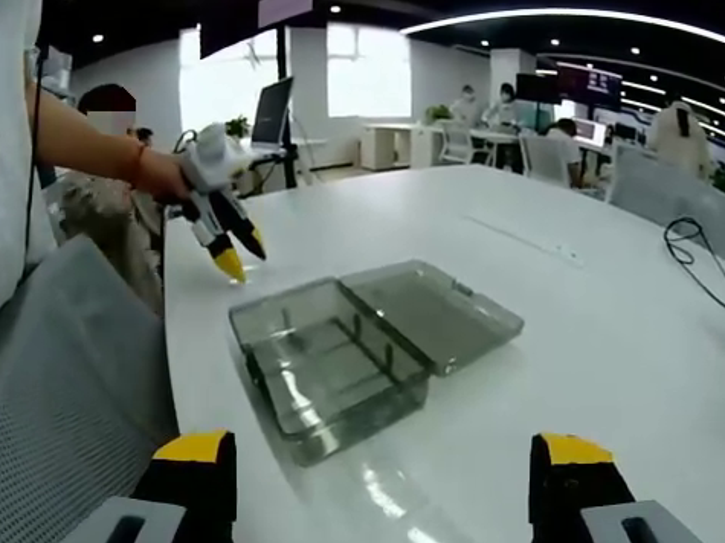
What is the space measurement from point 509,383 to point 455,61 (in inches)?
273.03

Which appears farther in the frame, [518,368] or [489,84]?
[489,84]

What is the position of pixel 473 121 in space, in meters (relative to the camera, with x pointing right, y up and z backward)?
(1.450, 2.044, -3.822)

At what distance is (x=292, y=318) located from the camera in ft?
1.06

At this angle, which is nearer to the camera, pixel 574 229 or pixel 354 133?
pixel 574 229

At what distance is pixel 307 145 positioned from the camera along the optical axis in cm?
226.6

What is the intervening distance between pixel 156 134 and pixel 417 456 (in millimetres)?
5205

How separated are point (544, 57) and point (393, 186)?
6229 millimetres

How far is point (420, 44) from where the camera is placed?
4982mm

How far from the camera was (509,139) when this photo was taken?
10.671ft

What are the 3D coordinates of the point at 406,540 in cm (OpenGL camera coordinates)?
(2.3, -15.8, -14.1)

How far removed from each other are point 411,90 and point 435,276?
6040mm

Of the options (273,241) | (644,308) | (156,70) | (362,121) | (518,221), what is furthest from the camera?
(362,121)

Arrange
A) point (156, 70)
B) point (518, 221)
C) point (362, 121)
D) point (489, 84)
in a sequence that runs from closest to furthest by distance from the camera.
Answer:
point (518, 221), point (156, 70), point (362, 121), point (489, 84)

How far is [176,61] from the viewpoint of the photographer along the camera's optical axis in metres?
3.47

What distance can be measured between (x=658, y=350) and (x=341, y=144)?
544.6cm

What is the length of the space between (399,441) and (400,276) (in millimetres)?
201

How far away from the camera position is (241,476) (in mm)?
182

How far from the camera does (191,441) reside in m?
0.10

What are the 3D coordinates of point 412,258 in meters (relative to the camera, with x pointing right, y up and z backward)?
(0.074, 0.020, -0.474)

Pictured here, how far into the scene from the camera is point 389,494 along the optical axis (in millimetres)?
171

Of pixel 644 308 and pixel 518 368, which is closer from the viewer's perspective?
pixel 518 368

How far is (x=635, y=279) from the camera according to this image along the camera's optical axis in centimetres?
39.4
